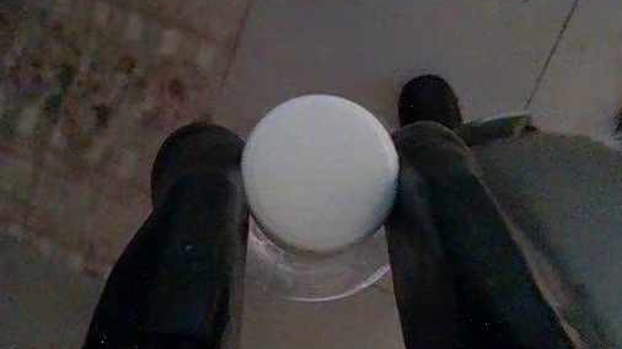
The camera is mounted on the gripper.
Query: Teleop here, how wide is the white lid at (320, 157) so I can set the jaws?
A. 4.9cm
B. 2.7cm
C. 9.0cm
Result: B. 2.7cm
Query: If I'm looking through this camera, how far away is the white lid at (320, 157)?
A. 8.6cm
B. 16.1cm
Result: A. 8.6cm
